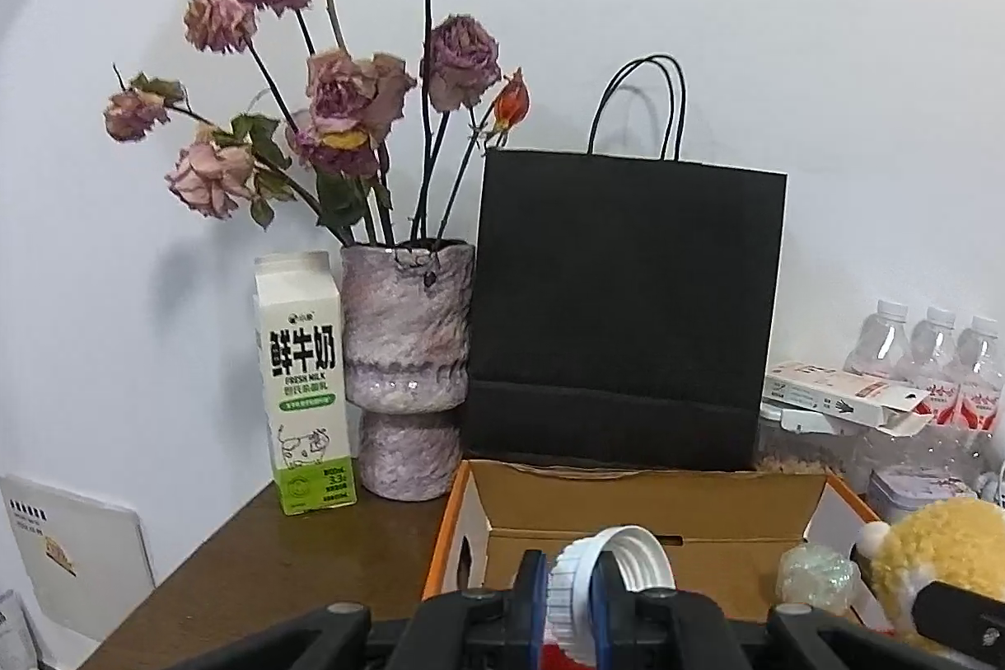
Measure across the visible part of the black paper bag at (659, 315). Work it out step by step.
Actual size ≈ 24.8 cm
Edges: (473, 298), (769, 325)
Size in pixels = √((769 - 473)² + (325 - 298)²) = 297 px
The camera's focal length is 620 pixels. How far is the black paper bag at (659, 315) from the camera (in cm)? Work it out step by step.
Depth = focal length · actual size / size in pixels = 620 · 24.8 / 297 = 51.8 cm
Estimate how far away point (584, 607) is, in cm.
12.7
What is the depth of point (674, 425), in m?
0.522
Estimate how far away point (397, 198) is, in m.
0.583
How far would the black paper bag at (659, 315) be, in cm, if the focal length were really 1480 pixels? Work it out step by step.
Depth = focal length · actual size / size in pixels = 1480 · 24.8 / 297 = 123.6 cm
